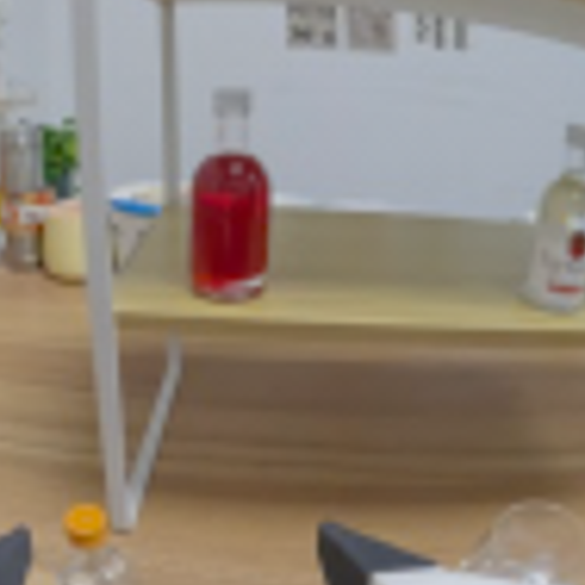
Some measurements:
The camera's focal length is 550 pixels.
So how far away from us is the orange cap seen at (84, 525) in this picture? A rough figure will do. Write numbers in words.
twenty centimetres
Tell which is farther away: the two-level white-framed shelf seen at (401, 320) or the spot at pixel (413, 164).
the spot at pixel (413, 164)
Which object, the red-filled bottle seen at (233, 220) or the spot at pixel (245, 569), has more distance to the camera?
the spot at pixel (245, 569)
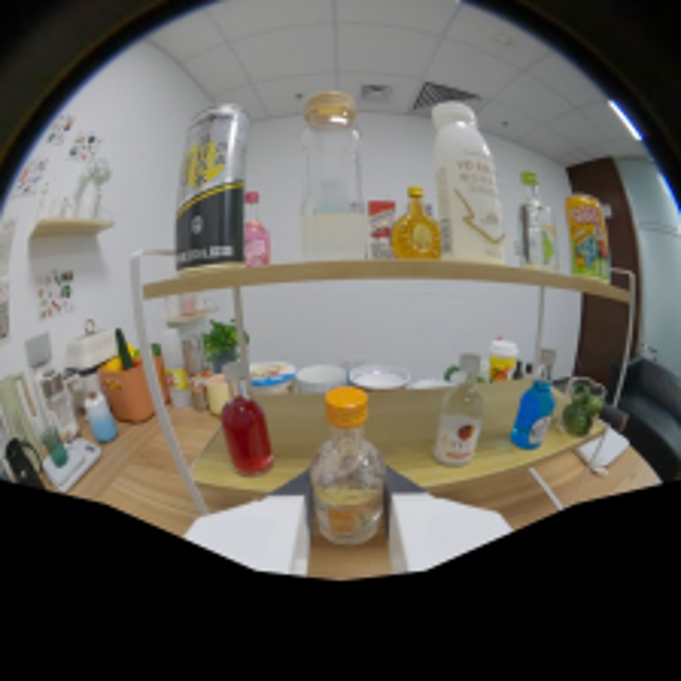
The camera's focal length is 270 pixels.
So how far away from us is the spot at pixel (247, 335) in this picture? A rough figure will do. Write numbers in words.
one hundred forty centimetres
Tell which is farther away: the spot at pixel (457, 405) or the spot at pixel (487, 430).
the spot at pixel (487, 430)
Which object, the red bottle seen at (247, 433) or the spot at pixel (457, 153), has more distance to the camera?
the red bottle seen at (247, 433)
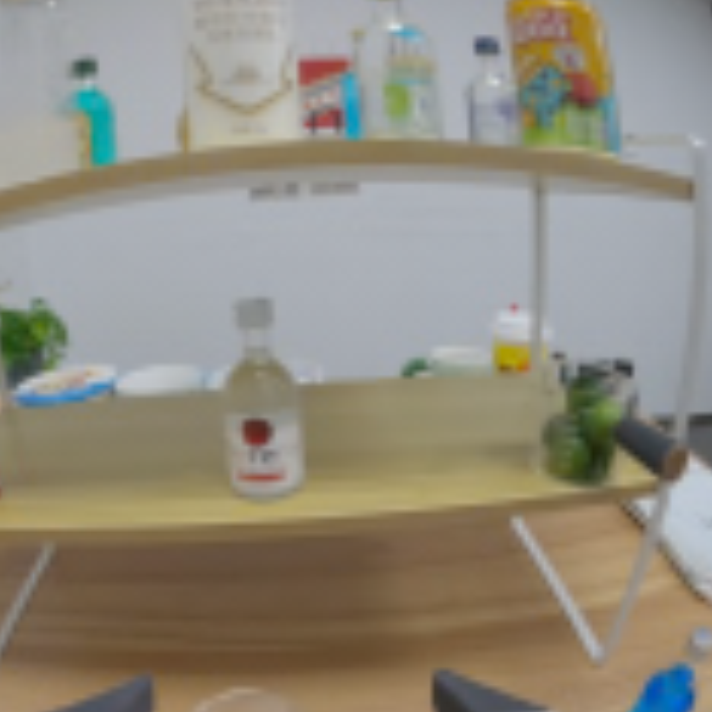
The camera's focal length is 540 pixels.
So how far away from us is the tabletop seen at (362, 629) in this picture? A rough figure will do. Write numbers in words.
thirty-seven centimetres
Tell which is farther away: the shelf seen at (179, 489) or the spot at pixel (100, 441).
the spot at pixel (100, 441)
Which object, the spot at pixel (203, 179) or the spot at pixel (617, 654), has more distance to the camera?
the spot at pixel (617, 654)
